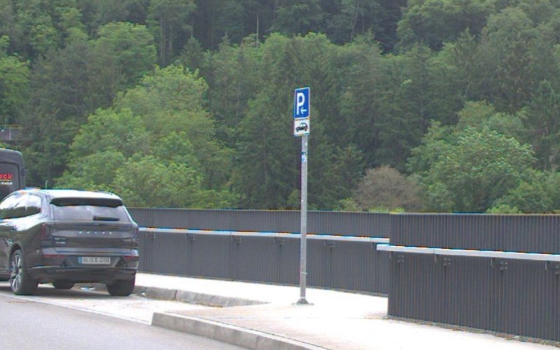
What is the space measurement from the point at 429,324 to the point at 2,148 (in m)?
18.3

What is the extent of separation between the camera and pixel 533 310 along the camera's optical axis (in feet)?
77.7

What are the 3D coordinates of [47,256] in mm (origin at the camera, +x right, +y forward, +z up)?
(-3775, 36612, -1315)

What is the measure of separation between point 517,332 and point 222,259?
744 inches

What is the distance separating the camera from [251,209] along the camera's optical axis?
41.4 metres

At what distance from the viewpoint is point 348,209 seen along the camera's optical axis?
123 feet

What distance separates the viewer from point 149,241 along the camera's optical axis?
36.5 m

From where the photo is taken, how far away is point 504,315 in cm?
2439

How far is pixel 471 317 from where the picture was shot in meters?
25.8

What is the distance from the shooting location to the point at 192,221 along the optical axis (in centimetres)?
4411

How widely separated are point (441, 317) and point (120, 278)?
11.4 m

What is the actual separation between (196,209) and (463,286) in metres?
18.4

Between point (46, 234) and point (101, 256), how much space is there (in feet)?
3.39

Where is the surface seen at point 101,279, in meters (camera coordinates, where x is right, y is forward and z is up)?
(-2.94, 37.13, -1.71)

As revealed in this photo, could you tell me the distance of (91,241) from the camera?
119 ft

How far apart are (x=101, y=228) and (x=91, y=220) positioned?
440 mm

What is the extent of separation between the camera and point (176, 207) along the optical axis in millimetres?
44728

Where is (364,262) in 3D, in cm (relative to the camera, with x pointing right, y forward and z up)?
(139, 3667, -143)
